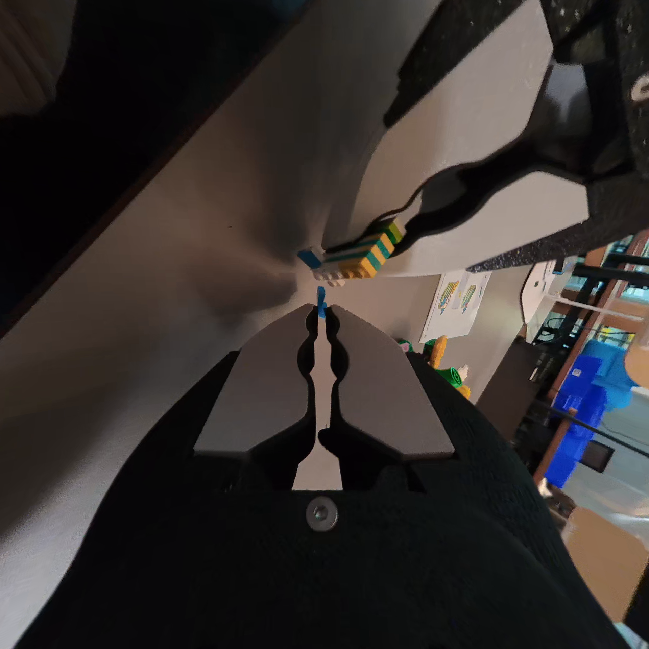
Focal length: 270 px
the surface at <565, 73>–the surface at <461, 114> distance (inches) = 1.4
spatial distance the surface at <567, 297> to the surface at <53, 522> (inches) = 130.3
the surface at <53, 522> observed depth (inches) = 4.2
